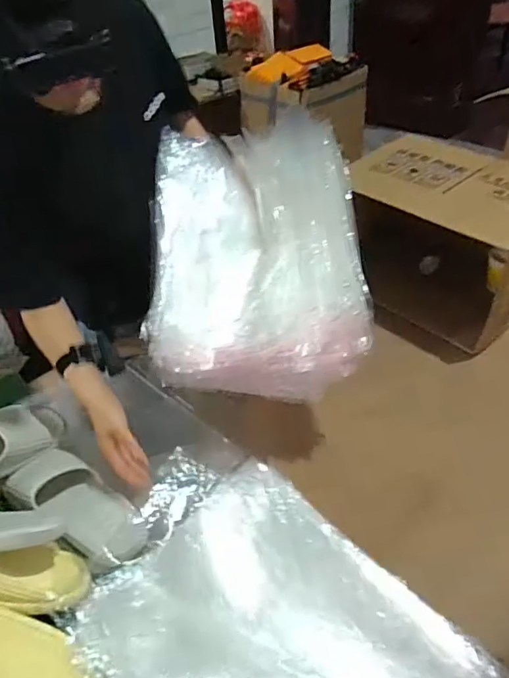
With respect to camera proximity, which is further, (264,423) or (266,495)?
(264,423)

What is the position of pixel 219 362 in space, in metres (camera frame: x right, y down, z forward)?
(-0.051, 0.035, 0.775)

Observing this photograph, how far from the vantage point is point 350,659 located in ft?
1.96

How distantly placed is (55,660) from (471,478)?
0.72m

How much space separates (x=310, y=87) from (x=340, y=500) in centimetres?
145.5

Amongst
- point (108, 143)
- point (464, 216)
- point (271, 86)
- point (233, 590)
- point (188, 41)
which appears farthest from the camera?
point (188, 41)

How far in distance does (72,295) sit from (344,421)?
1.943 ft

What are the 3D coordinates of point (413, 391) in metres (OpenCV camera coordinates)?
(0.311, 0.103, 1.025)

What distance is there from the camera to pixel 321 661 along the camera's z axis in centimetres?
59.8

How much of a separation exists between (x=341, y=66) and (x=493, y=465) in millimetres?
1537

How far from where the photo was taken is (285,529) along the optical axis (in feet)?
2.26

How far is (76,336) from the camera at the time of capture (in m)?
0.82

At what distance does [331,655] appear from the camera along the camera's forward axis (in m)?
0.60

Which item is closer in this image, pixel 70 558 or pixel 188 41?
pixel 70 558

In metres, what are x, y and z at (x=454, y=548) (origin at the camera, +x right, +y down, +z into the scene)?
(0.364, 0.381, 0.951)

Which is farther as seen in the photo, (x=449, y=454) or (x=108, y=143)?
(x=449, y=454)

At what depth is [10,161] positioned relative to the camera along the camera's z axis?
0.73 m

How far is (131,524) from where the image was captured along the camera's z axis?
73.5 centimetres

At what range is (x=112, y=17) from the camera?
0.75 meters

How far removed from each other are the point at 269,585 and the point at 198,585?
8.9cm

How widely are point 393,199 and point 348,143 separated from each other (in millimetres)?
1179

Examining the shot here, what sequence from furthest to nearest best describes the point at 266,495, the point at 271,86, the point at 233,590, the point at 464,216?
the point at 271,86, the point at 464,216, the point at 266,495, the point at 233,590

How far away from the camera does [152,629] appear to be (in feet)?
2.03
